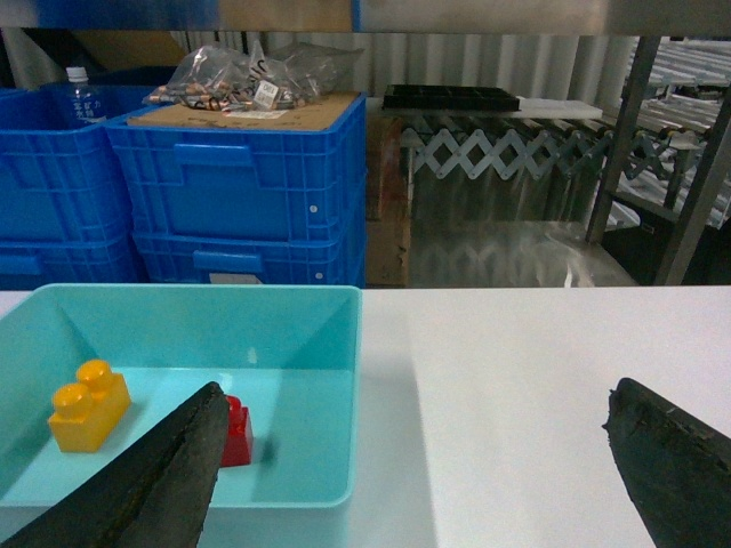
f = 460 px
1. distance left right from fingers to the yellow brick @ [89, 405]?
Left by 9.5 in.
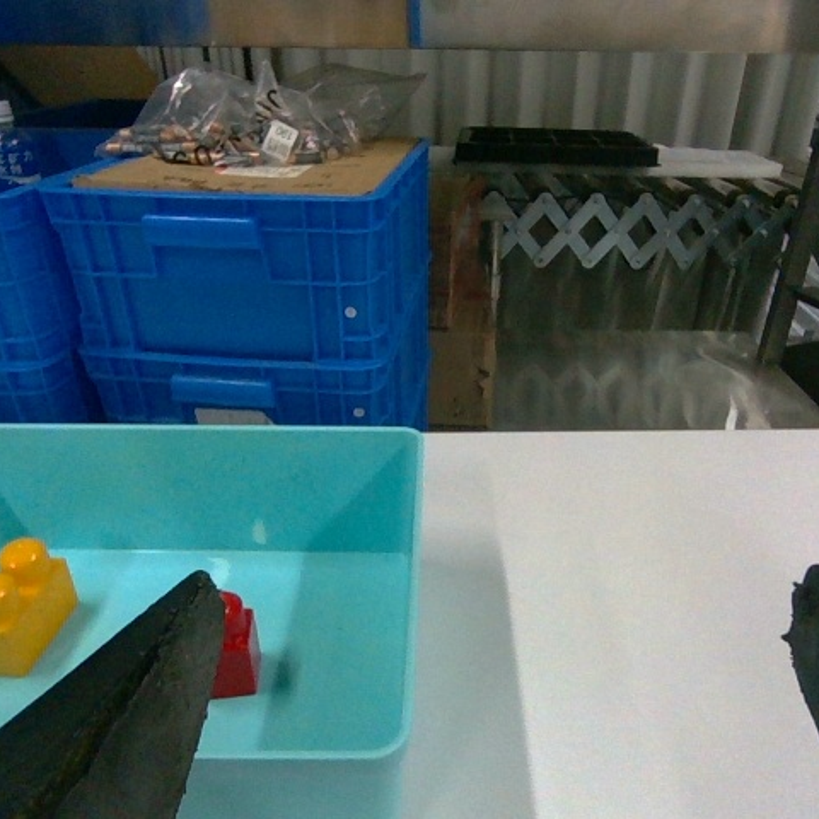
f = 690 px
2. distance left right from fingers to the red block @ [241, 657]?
Left by 4.5 in.
